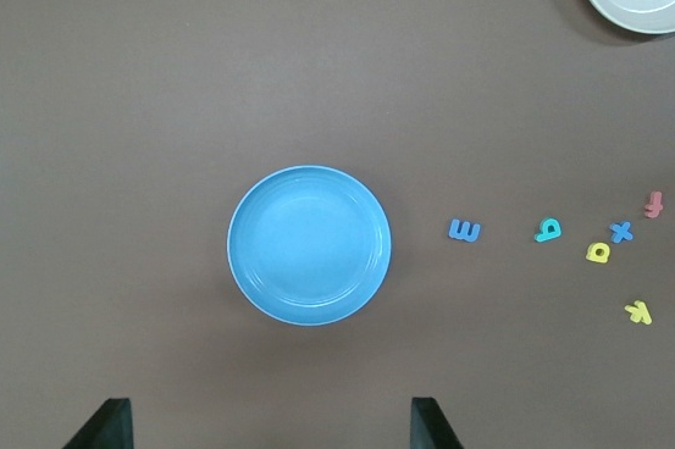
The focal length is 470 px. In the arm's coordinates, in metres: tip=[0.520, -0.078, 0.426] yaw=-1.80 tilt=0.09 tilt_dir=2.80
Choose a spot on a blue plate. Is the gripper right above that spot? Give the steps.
Blue plate: at (308, 231)
Where the gripper would land: (297, 219)
Error right in the image ≈ 0.013 m
Error up in the image ≈ -0.015 m
Image right, in the arm's axes = (cos(yaw), sin(yaw)) = (cos(-1.80), sin(-1.80)) = (-0.227, -0.974)
Image up, in the arm's axes = (-sin(yaw), cos(yaw)) = (0.974, -0.227)
Move = error right * image right + error up * image up = 0.013 * (-0.227, -0.974) + (-0.015) * (0.974, -0.227) = (-0.018, -0.009) m
Goal = tip + move = (0.520, -0.078) + (-0.018, -0.009) = (0.502, -0.087) m
Distance to move = sqrt((-0.018)^2 + (-0.009)^2) = 0.02012 m
Lined up (within 0.02 m)? 0.02012 >= 0.02, so no
